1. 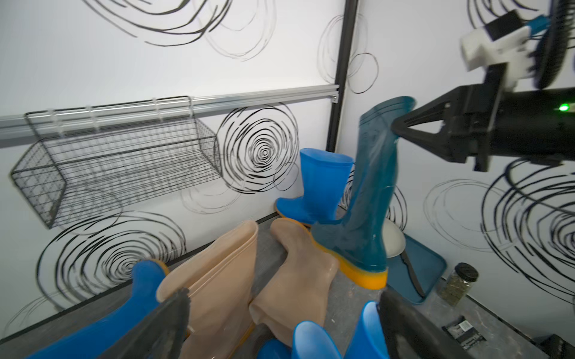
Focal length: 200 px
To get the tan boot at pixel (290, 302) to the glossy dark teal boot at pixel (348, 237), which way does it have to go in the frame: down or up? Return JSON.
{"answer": "up"}
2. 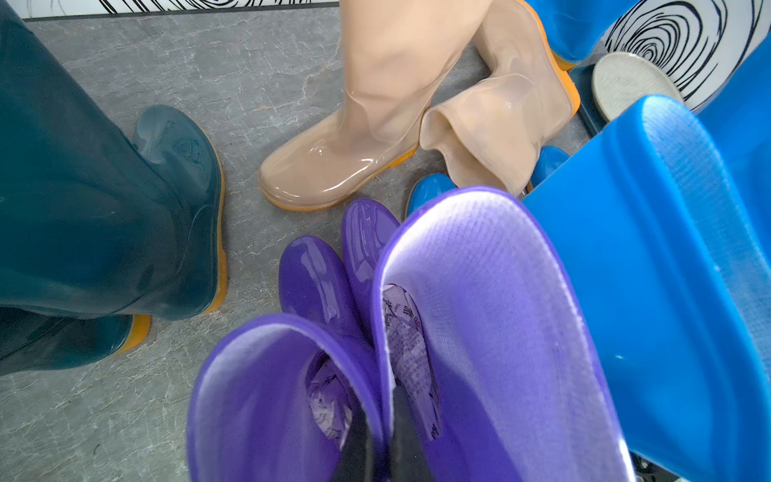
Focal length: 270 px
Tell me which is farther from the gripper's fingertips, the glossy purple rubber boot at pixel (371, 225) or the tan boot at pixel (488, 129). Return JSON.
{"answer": "tan boot"}
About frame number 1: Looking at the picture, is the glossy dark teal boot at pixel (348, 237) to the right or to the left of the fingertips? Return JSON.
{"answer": "right"}
